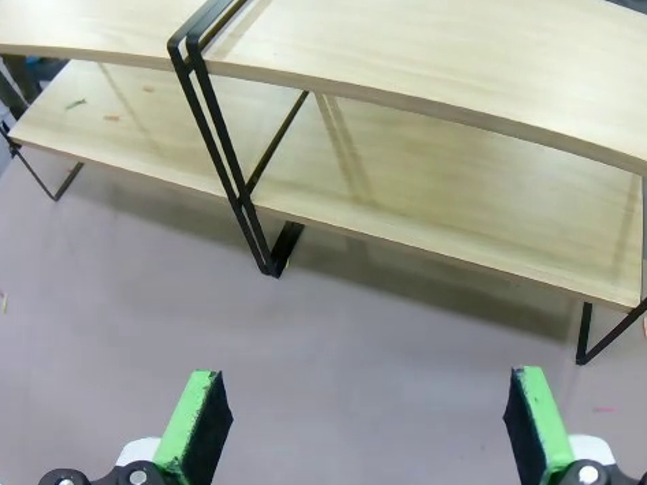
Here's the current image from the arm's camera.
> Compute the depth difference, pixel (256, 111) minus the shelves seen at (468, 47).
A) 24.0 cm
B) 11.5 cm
A
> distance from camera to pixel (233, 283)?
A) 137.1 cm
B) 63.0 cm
B
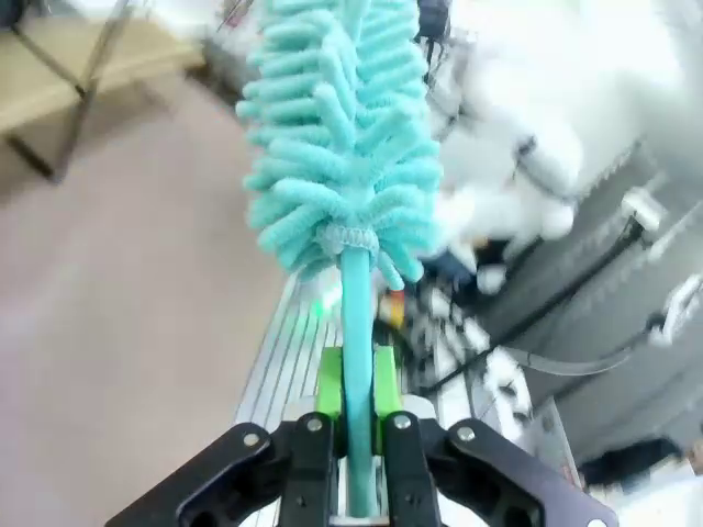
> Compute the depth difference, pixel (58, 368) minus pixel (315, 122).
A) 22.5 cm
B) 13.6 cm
A
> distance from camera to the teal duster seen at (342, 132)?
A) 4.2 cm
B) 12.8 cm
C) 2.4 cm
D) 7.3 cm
B
